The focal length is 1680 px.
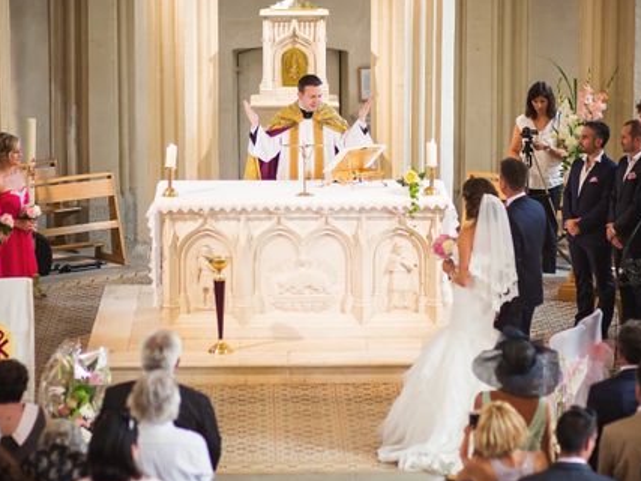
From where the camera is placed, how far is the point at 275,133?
1224cm

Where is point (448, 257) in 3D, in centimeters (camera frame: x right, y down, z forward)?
(69, 9, 912)

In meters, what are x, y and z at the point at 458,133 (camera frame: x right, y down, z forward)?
(1.36, -1.06, 16.60)

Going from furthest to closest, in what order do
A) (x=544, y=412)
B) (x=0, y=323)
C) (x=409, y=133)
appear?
(x=409, y=133)
(x=0, y=323)
(x=544, y=412)

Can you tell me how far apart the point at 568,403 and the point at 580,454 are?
2.50 meters

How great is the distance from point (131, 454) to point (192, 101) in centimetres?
760

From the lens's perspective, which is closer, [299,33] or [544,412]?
[544,412]

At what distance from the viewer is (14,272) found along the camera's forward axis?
1121 centimetres

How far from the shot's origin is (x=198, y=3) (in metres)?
13.9

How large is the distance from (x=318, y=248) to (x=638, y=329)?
14.2 feet

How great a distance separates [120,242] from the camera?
15.1 meters

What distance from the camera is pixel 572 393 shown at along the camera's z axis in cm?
831

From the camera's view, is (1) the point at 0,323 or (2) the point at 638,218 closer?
(1) the point at 0,323

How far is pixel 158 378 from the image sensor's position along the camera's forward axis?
19.9 ft

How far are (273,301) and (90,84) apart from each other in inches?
227

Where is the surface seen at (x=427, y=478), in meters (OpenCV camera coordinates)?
(0.52, 1.17, 8.29)

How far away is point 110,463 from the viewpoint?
5492mm

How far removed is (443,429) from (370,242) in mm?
2563

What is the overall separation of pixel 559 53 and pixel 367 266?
6424 millimetres

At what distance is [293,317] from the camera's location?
1097cm

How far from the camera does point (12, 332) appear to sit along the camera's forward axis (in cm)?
865

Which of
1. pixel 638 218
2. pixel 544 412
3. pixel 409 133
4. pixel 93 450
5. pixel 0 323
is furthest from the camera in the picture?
pixel 409 133
